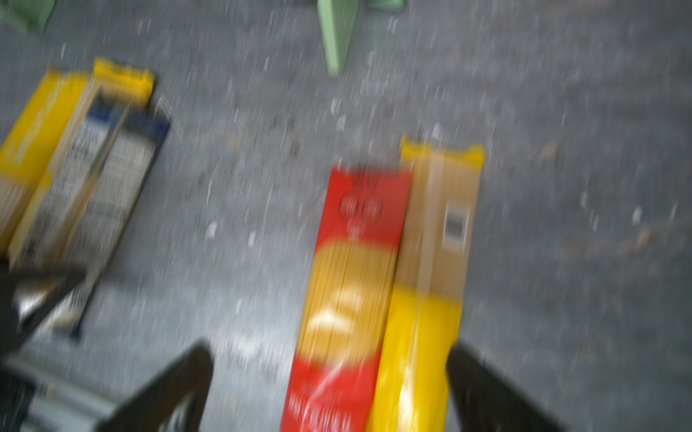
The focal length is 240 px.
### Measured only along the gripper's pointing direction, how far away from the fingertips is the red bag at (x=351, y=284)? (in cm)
11.6

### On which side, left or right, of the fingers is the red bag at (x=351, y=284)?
right

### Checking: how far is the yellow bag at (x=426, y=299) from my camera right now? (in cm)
21.1

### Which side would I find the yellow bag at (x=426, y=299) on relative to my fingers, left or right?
right

